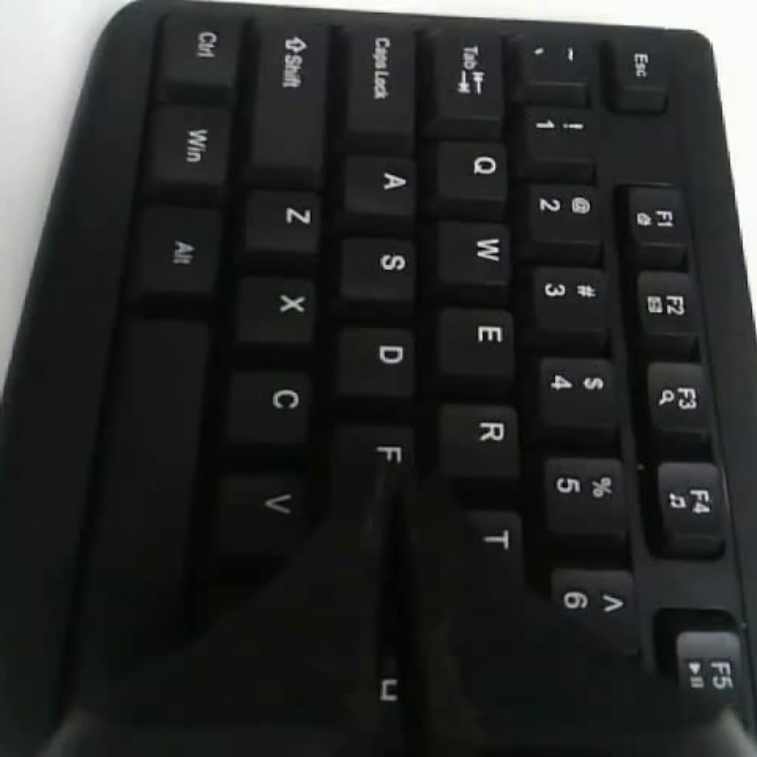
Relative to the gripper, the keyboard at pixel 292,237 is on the left.
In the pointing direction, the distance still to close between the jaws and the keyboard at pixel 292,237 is 4.8 centimetres.
